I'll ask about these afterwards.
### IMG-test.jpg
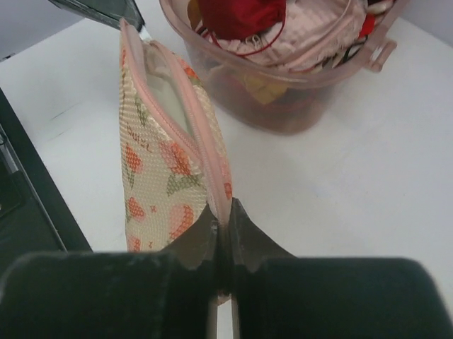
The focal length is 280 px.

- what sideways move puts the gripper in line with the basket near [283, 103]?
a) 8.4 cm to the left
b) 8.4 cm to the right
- b
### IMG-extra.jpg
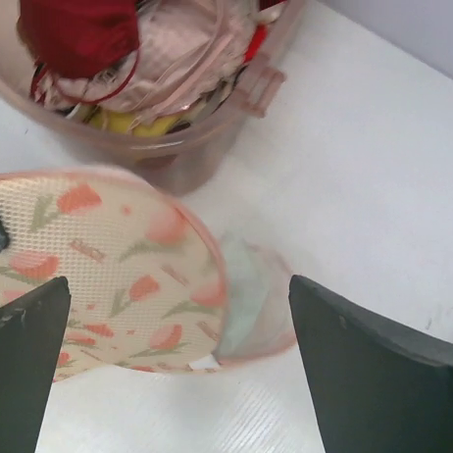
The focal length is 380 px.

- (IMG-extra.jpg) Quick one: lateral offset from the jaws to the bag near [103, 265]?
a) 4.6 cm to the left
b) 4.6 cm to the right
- a
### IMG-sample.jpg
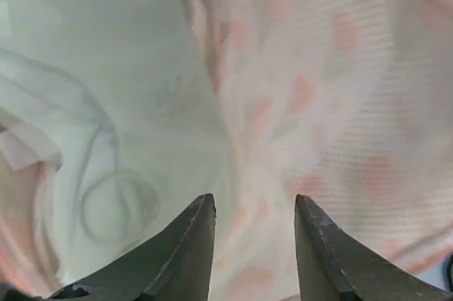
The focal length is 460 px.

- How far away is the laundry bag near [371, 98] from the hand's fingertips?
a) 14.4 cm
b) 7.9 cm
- b
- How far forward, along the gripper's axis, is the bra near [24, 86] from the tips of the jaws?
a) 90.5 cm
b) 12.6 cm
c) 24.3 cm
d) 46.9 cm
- b
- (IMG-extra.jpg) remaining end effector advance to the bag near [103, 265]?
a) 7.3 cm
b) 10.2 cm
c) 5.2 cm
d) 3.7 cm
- c
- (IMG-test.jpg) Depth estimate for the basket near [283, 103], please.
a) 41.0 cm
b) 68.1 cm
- a
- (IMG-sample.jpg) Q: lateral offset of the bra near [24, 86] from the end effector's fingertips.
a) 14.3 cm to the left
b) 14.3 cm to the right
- a
